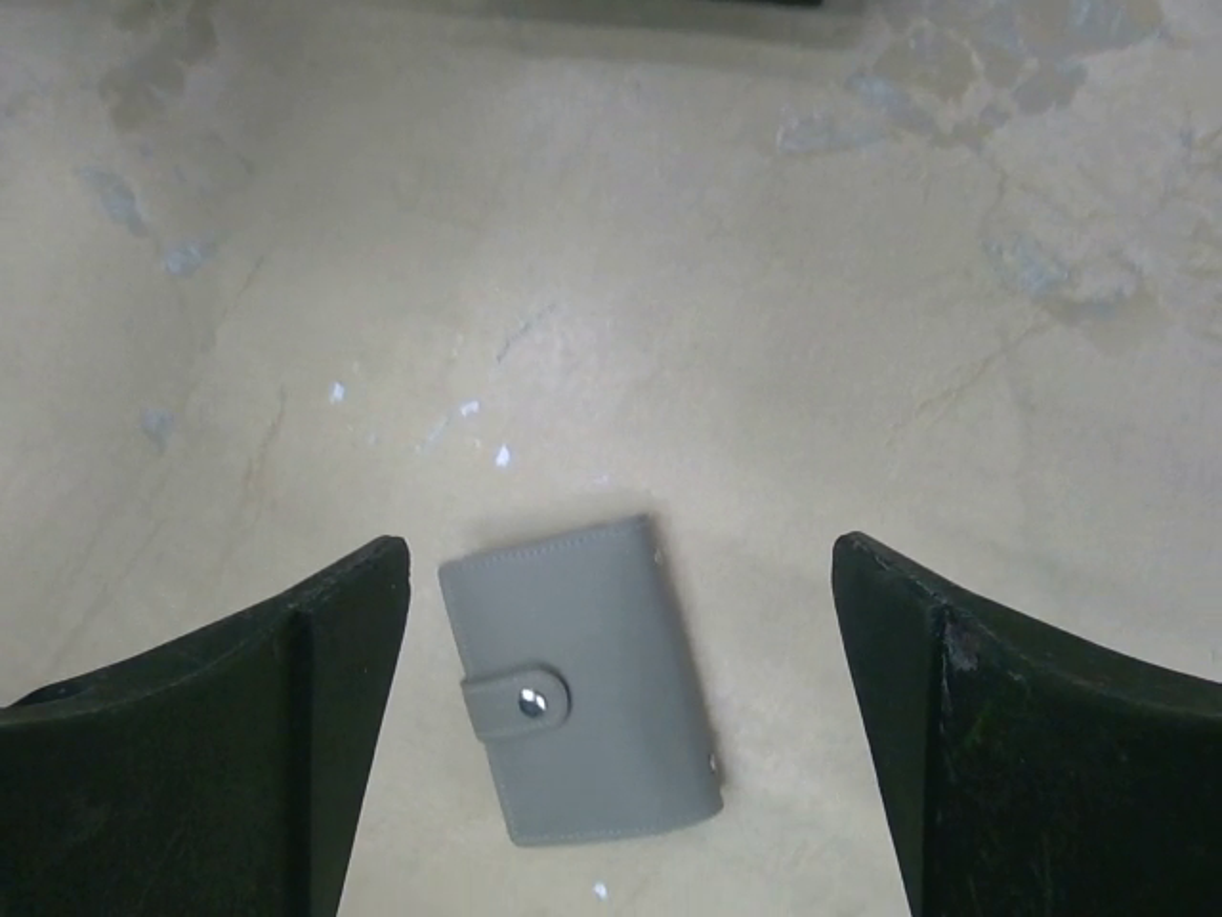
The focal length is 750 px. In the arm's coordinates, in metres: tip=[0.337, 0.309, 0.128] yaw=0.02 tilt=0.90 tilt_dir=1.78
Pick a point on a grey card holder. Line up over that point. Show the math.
Grey card holder: at (579, 688)
Where the gripper would land: (693, 508)
Offset right in the image ~ -0.036 m
Offset up in the image ~ -0.060 m
Image right, in the arm's axes = (cos(yaw), sin(yaw)) = (cos(0.02), sin(0.02)) = (1.000, 0.020)
Image up, in the arm's axes = (-sin(yaw), cos(yaw)) = (-0.020, 1.000)
Move = offset right * image right + offset up * image up = -0.036 * (1.000, 0.020) + (-0.060) * (-0.020, 1.000) = (-0.035, -0.061) m
Target = tip + move = (0.337, 0.309) + (-0.035, -0.061) = (0.302, 0.248) m
Distance to move = sqrt((-0.035)**2 + (-0.061)**2) = 0.070 m
Lined up before moving (within 0.02 m)? 0.070 >= 0.02, so no
